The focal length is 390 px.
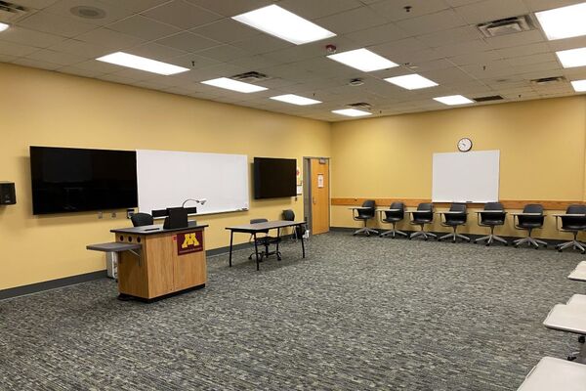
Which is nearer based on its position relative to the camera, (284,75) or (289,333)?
(289,333)

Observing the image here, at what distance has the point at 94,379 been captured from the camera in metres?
2.97

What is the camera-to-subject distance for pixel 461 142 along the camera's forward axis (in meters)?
9.40

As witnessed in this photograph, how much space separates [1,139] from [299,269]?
185 inches

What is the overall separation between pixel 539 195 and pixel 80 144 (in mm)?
9136

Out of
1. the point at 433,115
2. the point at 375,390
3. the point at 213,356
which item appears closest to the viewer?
the point at 375,390

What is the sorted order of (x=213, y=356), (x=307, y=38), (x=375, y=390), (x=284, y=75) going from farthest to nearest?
1. (x=284, y=75)
2. (x=307, y=38)
3. (x=213, y=356)
4. (x=375, y=390)

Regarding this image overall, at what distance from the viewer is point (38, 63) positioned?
5.28 meters

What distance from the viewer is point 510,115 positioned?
8.78 meters

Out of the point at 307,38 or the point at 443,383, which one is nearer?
the point at 443,383

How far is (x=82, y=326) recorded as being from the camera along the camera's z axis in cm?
409

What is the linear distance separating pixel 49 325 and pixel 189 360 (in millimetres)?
1939

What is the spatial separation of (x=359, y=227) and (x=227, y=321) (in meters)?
7.41

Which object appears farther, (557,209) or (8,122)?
(557,209)

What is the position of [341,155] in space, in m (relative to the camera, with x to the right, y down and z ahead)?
(1.43, -1.17, 11.38)

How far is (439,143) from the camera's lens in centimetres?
973

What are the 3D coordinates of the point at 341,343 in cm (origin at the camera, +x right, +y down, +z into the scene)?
(44, 136, 355)

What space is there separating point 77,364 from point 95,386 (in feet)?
1.63

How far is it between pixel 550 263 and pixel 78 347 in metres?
7.09

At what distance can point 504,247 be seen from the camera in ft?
26.8

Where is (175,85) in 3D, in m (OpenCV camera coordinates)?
(-2.03, -1.90, 6.66)

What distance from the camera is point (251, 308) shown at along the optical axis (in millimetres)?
4586

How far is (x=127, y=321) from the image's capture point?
4254mm
